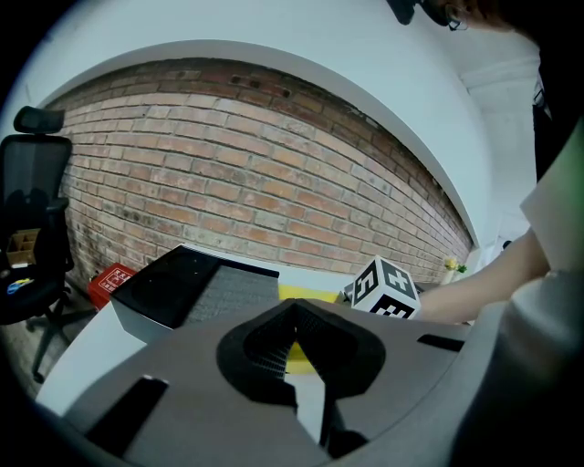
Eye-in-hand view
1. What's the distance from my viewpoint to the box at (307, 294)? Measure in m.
Approximately 0.346 m
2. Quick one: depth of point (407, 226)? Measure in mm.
Approximately 642 mm
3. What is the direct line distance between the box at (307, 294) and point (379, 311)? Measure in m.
Approximately 0.241 m
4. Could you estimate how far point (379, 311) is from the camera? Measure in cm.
Approximately 12.5 cm
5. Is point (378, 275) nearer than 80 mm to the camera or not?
No
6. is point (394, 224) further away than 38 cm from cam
Yes
